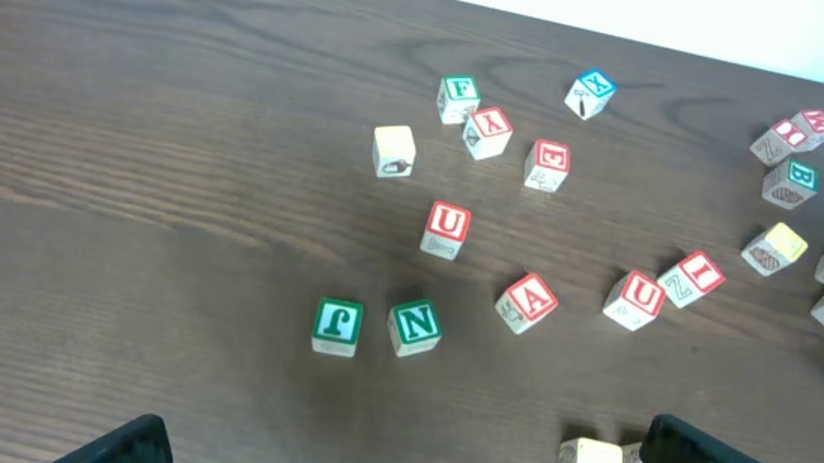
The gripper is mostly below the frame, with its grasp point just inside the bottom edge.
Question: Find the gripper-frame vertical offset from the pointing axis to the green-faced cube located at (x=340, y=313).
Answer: Go 10.0 cm down.

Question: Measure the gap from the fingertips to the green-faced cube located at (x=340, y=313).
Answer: Estimated at 24.1 cm.

